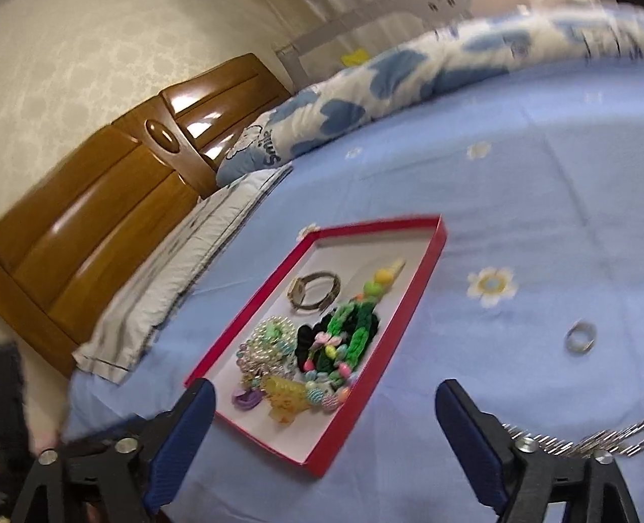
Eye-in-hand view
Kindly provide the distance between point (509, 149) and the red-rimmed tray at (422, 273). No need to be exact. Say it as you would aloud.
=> thirty centimetres
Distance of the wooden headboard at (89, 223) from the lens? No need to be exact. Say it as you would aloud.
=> eighty-three centimetres
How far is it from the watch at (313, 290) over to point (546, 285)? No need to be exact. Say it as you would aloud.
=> twenty-seven centimetres
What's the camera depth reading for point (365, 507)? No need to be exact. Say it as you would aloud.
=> fifteen centimetres
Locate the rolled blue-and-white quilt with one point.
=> (468, 61)
